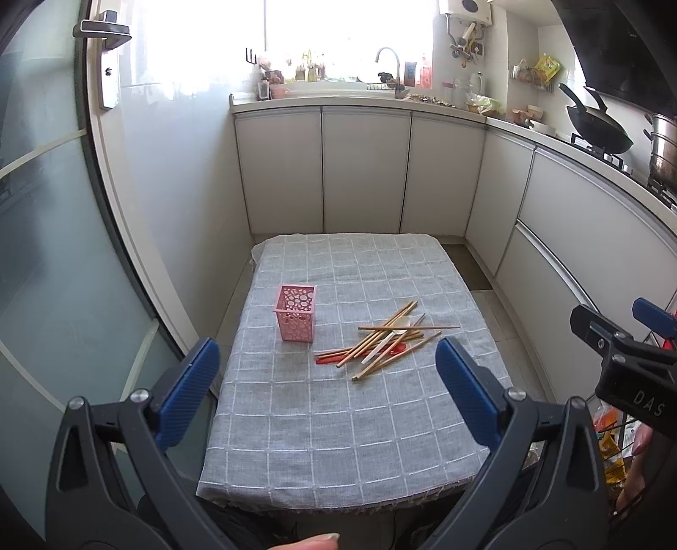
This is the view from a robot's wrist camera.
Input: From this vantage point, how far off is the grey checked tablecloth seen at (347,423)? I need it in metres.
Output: The camera is 0.384 m from the grey checked tablecloth seen at (347,423).
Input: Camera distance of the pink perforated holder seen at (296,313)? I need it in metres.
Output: It's about 0.478 m away.
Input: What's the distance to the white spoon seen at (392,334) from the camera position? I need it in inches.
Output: Estimated at 20.5 in.
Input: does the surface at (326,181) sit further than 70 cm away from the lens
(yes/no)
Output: yes
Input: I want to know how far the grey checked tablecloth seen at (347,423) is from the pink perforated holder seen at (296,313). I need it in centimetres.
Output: They're about 22.0 cm apart.
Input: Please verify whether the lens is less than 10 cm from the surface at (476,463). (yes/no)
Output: no
